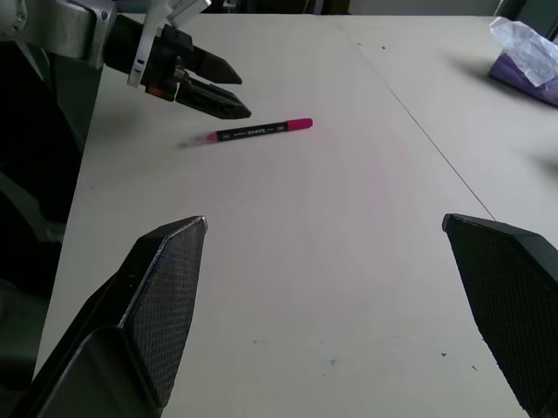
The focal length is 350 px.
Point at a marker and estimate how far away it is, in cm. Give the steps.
Location: (215, 137)
Opposite edges: (196, 140), (312, 122)
Size in pixels = √((312 − 196)² + (140 − 122)²) = 117 px
True size ≈ 13.5 cm
Depth = focal length × true size / size in pixels = 350 × 13.5 / 117 = 40.4 cm
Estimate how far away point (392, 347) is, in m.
0.232
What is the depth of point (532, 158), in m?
0.397
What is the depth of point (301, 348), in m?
0.230
